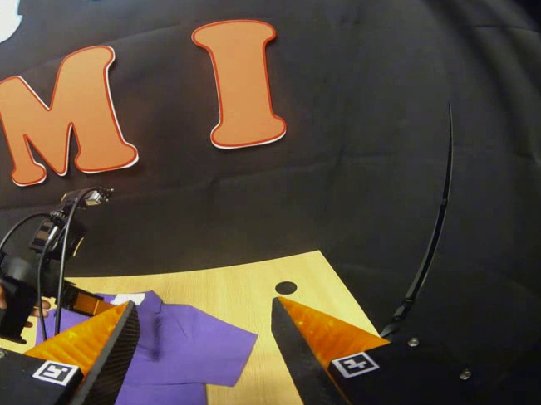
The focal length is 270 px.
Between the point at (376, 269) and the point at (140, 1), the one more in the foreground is the point at (140, 1).
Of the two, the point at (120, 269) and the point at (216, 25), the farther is the point at (120, 269).
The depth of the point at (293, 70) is 48.5 cm.
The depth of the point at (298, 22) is 43.5 cm.
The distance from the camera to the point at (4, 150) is 38.2 cm.
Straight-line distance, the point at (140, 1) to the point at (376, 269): 102.2 cm.
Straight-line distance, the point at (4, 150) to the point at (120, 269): 49.9 cm.
